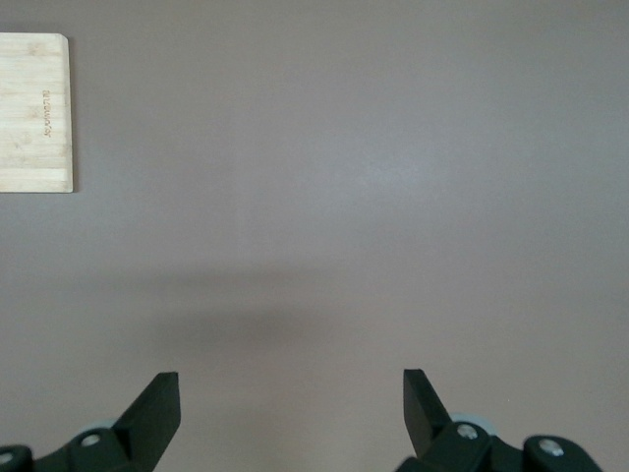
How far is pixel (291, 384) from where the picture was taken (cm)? 62.6 cm
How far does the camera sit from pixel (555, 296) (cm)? 60.8 cm
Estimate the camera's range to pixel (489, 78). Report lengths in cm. 58.5 cm
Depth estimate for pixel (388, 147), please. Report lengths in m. 0.595 m
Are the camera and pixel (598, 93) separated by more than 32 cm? yes
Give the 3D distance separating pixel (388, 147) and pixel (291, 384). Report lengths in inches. 16.4 in
